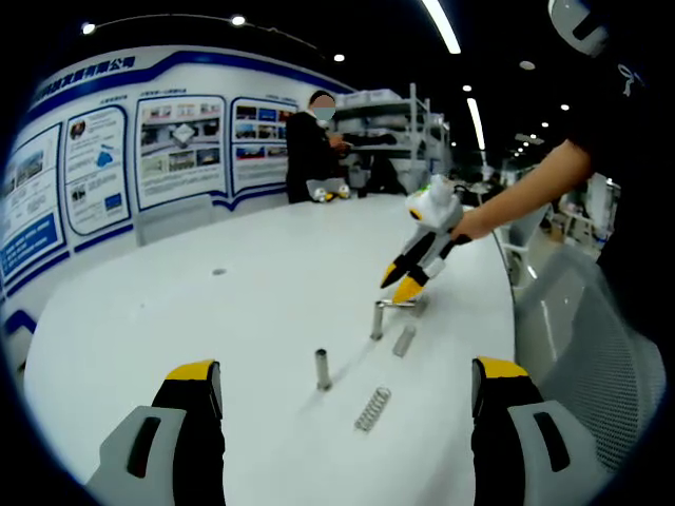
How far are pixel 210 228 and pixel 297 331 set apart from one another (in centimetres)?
81.9

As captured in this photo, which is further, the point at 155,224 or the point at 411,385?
the point at 155,224

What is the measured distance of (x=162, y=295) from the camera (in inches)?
14.36

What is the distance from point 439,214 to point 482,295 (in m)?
0.215

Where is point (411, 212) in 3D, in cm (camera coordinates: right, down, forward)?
(10.6, -7.1, 32.8)

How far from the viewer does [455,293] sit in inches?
15.69

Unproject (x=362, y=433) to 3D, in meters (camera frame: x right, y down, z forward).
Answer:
(0.018, 0.169, 0.166)

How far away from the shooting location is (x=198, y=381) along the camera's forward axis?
0.231ft

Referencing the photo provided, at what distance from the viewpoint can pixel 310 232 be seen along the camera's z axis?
30.39 inches

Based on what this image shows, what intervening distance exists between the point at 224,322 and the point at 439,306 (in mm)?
366

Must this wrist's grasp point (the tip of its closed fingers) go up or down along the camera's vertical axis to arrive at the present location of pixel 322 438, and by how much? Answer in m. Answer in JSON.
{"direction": "down", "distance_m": 0.112}

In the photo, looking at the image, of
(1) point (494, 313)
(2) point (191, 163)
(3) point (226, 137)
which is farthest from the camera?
(3) point (226, 137)

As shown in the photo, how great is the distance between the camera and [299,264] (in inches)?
20.63

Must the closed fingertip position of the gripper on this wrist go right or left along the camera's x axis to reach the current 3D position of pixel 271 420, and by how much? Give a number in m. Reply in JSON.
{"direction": "left", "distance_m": 0.076}

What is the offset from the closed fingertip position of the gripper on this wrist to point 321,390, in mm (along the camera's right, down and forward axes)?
(-28, 88, 101)

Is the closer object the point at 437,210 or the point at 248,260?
the point at 437,210

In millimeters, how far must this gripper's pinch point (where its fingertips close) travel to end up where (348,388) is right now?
136

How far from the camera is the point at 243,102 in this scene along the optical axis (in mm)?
1794

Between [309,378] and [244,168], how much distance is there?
94.75 inches

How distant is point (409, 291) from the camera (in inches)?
12.90

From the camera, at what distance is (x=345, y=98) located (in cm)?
239.7

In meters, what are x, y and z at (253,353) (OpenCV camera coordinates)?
(-0.119, 0.127, 0.262)

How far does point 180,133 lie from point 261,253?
188.3cm

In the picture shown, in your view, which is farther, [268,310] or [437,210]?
[268,310]

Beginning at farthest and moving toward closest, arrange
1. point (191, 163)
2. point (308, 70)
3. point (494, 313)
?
point (308, 70)
point (191, 163)
point (494, 313)

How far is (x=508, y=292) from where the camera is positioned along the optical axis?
38.5 centimetres

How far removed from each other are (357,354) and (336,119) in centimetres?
349.7
